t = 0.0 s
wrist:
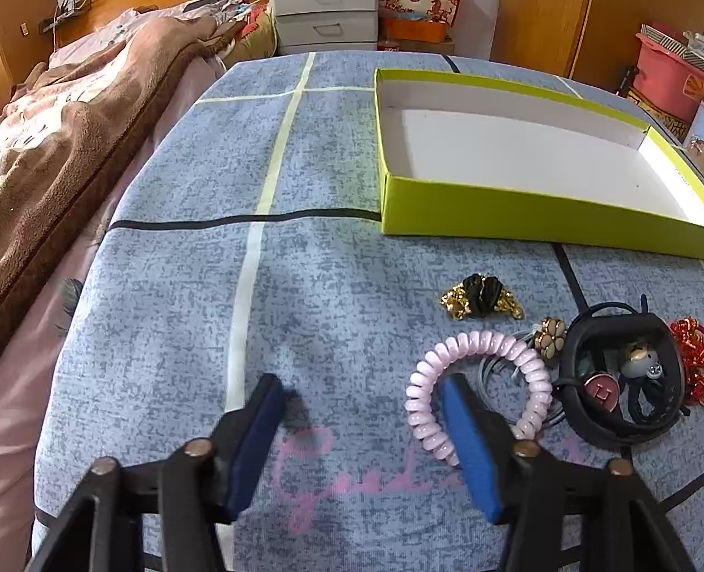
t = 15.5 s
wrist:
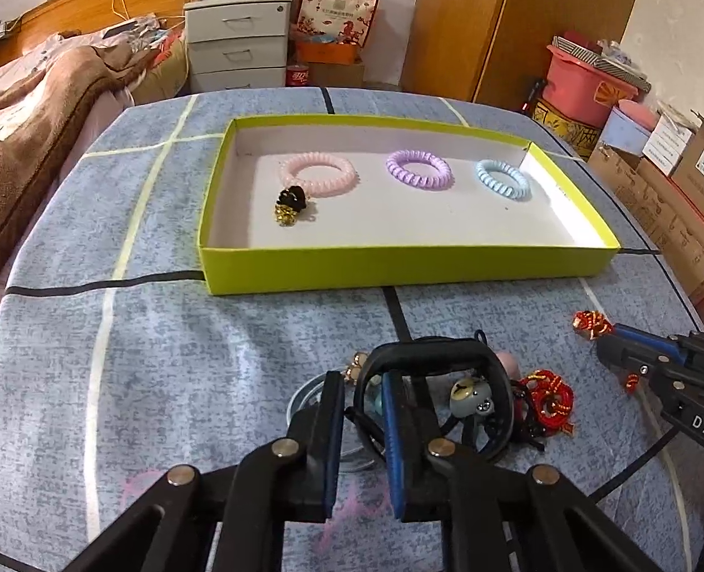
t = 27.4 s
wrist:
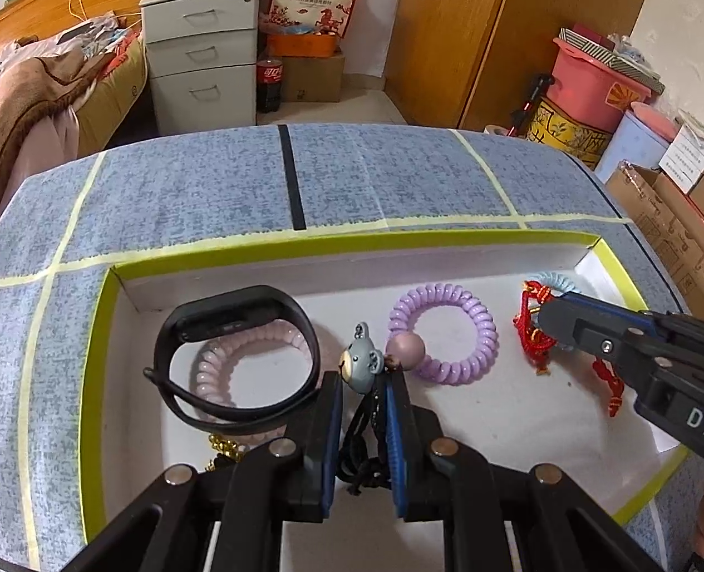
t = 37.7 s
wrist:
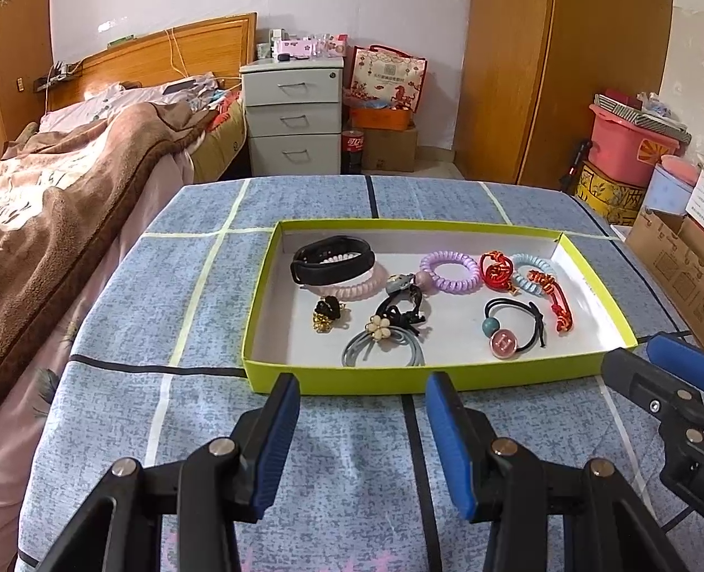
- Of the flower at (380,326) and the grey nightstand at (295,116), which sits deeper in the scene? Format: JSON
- {"result": "grey nightstand"}
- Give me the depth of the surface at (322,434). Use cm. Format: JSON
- {"result_cm": 18.1}
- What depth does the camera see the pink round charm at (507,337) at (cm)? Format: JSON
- {"result_cm": 22.0}
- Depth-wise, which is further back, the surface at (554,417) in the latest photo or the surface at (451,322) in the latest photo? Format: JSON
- {"result": "surface at (451,322) in the latest photo"}
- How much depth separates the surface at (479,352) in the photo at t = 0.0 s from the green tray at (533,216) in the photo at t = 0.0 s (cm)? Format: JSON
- {"result_cm": 2.1}
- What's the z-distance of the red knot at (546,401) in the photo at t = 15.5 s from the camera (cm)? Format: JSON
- {"result_cm": 14.3}
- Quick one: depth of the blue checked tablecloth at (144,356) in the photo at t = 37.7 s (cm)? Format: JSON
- {"result_cm": 21.1}
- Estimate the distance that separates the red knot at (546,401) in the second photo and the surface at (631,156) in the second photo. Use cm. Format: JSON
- {"result_cm": 86.9}
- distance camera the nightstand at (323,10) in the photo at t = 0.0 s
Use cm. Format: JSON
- {"result_cm": 93.4}
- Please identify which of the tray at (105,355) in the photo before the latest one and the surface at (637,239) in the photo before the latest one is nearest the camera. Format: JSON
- {"result": "tray at (105,355) in the photo before the latest one"}
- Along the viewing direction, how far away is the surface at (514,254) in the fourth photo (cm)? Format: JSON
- {"result_cm": 30.5}
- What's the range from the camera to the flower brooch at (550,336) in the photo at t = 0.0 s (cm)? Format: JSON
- {"result_cm": 11.7}
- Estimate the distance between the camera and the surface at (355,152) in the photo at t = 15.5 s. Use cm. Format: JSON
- {"result_cm": 27.0}
